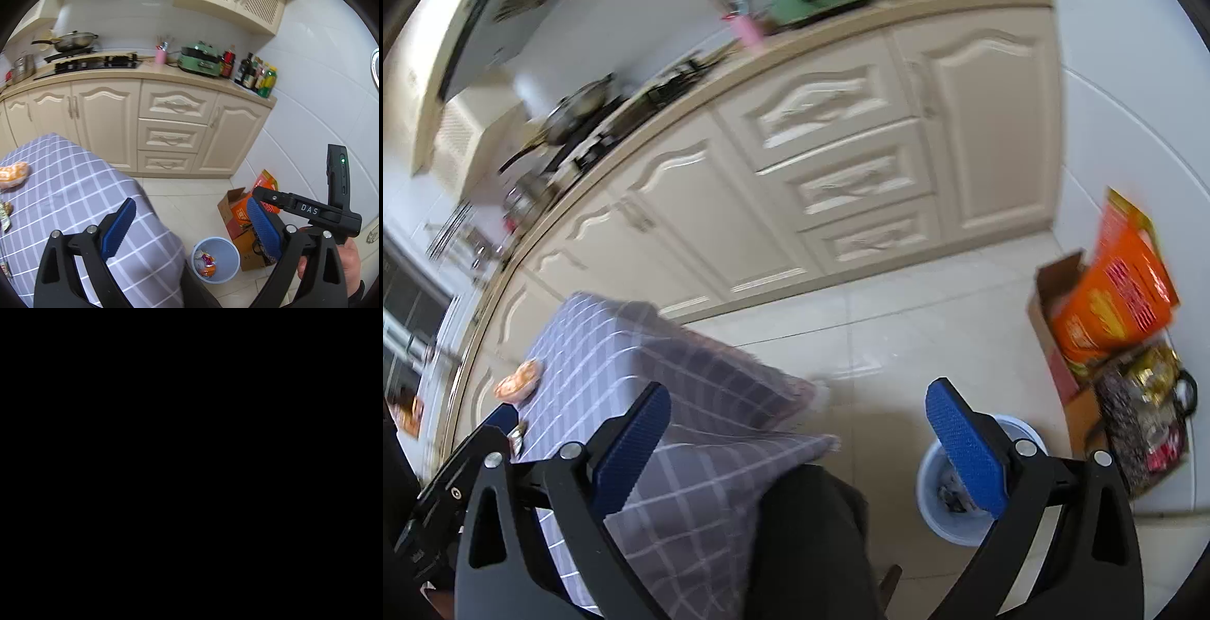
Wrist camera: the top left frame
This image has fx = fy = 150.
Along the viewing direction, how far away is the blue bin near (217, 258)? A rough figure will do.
71 cm

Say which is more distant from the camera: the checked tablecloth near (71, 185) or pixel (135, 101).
pixel (135, 101)

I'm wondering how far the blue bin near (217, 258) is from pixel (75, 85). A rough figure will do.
125 cm

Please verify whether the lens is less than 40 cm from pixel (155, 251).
yep

